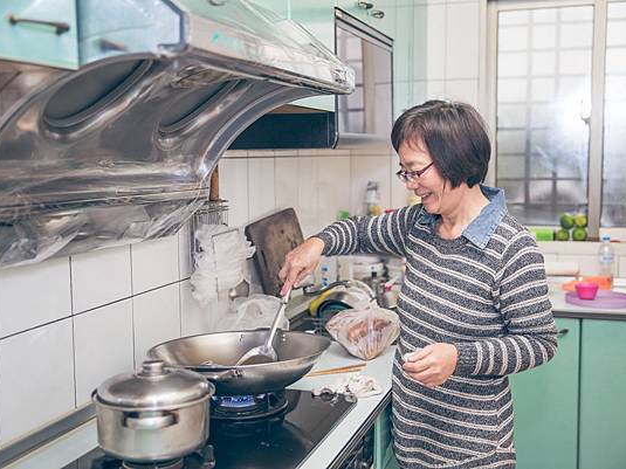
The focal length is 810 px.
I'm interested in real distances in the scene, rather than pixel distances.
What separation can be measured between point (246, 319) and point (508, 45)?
206cm

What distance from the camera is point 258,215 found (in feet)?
8.50

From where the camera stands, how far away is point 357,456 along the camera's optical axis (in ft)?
5.87

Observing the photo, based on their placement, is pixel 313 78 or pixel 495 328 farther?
pixel 495 328

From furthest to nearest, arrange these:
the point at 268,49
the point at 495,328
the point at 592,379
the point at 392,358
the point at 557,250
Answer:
the point at 557,250 → the point at 592,379 → the point at 392,358 → the point at 495,328 → the point at 268,49

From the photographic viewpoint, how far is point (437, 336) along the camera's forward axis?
5.99 feet

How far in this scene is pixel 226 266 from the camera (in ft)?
7.19

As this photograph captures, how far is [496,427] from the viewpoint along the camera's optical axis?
182 cm

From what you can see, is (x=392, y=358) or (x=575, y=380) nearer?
(x=392, y=358)

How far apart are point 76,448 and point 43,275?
0.35 meters

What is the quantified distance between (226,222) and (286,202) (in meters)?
0.54

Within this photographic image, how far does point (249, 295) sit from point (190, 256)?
0.37 m

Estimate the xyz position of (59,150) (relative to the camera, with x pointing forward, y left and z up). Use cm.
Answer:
(129, 40, 13)

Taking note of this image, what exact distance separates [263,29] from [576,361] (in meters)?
2.09

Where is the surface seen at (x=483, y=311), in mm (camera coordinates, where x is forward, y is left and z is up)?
(1772, -373, -169)

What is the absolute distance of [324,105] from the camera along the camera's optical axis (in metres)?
2.08

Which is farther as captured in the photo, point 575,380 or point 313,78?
point 575,380

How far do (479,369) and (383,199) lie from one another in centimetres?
207

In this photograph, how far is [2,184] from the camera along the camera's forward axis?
1205 millimetres

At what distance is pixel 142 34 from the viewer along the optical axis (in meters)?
1.02

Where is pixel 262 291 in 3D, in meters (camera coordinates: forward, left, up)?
(2.52, 0.16, -0.18)

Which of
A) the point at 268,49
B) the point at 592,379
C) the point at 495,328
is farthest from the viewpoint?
the point at 592,379

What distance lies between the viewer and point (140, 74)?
127cm
